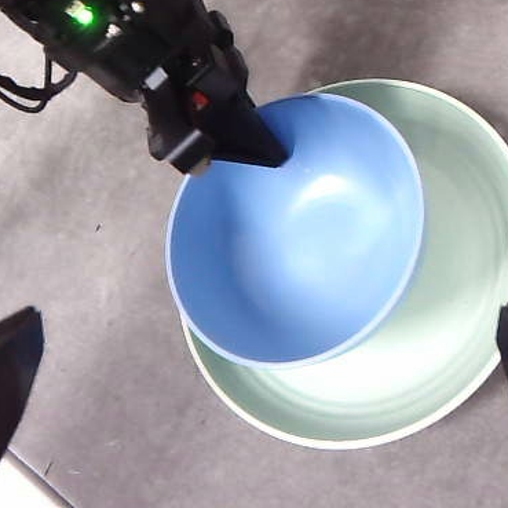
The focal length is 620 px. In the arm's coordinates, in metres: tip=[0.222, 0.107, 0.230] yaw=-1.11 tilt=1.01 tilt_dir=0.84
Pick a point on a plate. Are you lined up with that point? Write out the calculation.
Plate: pixel (479, 262)
Spot straight below the gripper: (499, 452)
Gap right in the picture ≈ 0.007 m (as if seen from straight overhead; perspective puts the point's pixel left of the landing spot)
Gap up in the picture ≈ 0.088 m
Picture right, in the arm's axes = (cos(yaw), sin(yaw)) = (cos(-1.11), sin(-1.11)) = (0.445, -0.896)
Picture up, in the arm's axes = (-sin(yaw), cos(yaw)) = (0.896, 0.445)
Move = gap right · picture right + gap up · picture up = 0.007 · (0.445, -0.896) + 0.088 · (0.896, 0.445) = (0.082, 0.033) m
New position = tip + move = (0.222, 0.107) + (0.082, 0.033) = (0.304, 0.140) m
Distance to move = √(0.082² + 0.033²) = 0.088 m
Lined up (within 0.02 m)? 0.088 ≥ 0.02, so no
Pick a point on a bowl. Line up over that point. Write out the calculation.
Bowl: pixel (293, 226)
Spot straight below the gripper: (499, 452)
Gap right in the picture ≈ -0.090 m
Gap up in the picture ≈ 0.122 m
Picture right, in the arm's axes = (cos(yaw), sin(yaw)) = (cos(-1.11), sin(-1.11)) = (0.445, -0.896)
Picture up, in the arm's axes = (-sin(yaw), cos(yaw)) = (0.896, 0.445)
Move = gap right · picture right + gap up · picture up = -0.090 · (0.445, -0.896) + 0.122 · (0.896, 0.445) = (0.069, 0.135) m
New position = tip + move = (0.222, 0.107) + (0.069, 0.135) = (0.291, 0.242) m
Distance to move = √(0.069² + 0.135²) = 0.152 m
Lined up before moving (within 0.02 m)? 0.152 ≥ 0.02, so no
